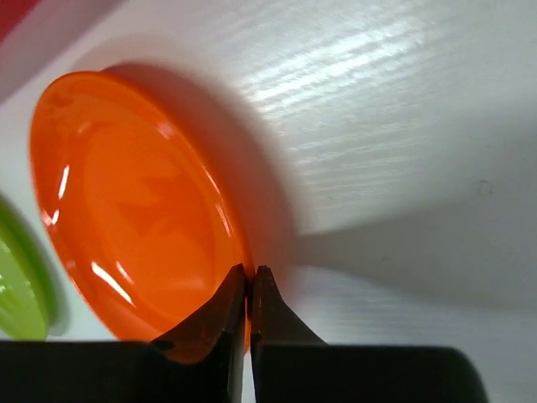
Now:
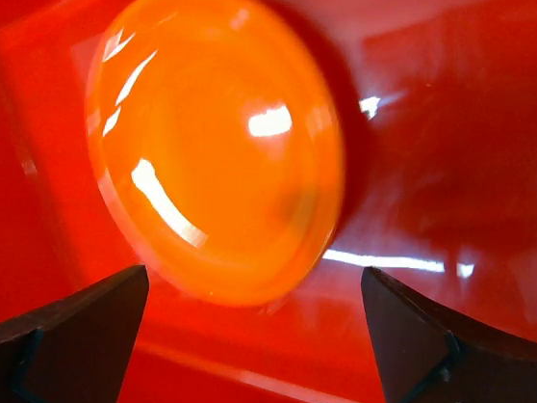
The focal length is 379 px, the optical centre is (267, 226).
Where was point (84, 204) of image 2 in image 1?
out of view
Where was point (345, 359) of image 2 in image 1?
out of view
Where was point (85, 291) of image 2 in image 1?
on the gripper
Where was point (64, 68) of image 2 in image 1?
out of view
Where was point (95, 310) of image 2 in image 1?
on the gripper
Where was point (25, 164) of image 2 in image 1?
out of view
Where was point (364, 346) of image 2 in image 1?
out of view
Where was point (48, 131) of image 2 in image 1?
out of view
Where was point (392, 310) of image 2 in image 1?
on the gripper
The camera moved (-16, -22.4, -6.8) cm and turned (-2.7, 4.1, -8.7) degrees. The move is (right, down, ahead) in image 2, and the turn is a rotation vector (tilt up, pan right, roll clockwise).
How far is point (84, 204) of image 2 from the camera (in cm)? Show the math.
Match in image 1: out of view, so can't triangulate
Depth ≈ 29.2 cm
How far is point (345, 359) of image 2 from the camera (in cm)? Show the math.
Match in image 1: out of view, so can't triangulate
Depth ≈ 21.7 cm
